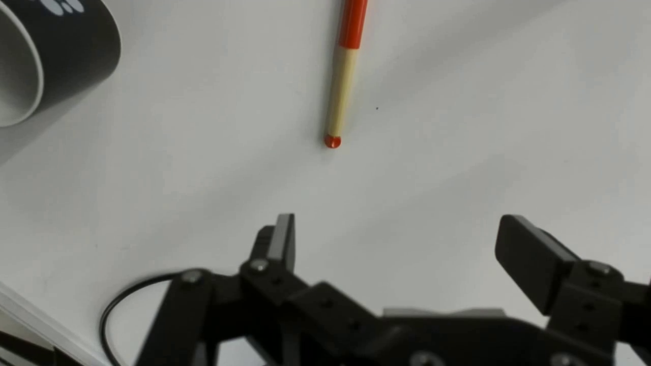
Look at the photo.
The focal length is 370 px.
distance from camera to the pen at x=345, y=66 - 296 mm.
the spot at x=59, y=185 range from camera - 357 mm.
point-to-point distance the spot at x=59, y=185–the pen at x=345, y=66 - 292 mm.
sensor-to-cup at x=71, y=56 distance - 247 mm.
